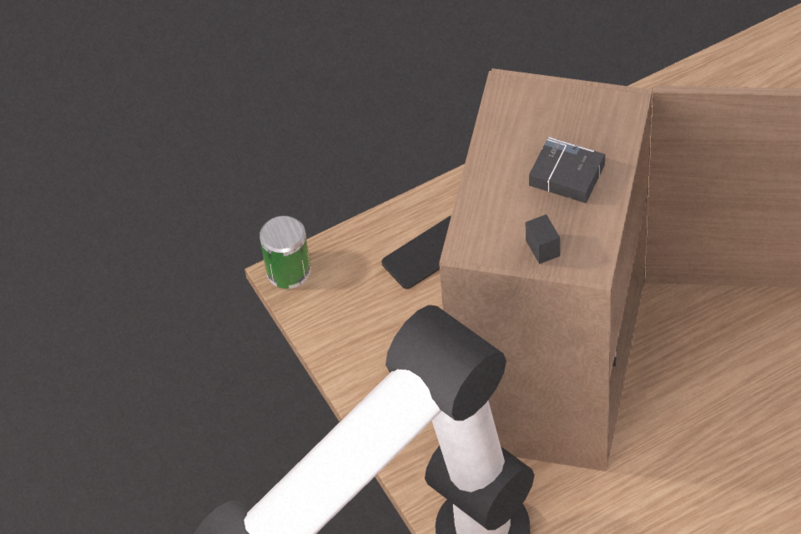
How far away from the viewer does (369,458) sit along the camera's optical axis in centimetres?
317.7

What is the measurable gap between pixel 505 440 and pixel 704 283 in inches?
17.87

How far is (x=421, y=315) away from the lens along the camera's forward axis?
3182mm

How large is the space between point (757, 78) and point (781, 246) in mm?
457

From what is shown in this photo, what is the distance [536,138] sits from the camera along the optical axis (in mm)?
3478

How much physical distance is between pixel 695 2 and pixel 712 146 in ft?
5.894

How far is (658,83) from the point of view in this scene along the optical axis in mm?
4156

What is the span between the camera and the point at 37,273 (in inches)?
197.60

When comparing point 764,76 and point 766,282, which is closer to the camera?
point 766,282

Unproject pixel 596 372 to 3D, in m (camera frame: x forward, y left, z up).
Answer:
(3.490, -0.285, -0.153)

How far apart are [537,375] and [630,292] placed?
0.417 meters

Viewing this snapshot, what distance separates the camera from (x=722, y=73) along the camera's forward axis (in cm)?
415.9

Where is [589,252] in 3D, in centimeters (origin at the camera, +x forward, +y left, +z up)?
(335.5, -26.4, 2.0)

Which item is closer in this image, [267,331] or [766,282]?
[766,282]

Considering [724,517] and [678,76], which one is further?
[678,76]

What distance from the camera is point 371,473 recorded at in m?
3.193

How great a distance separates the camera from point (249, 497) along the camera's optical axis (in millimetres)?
4674
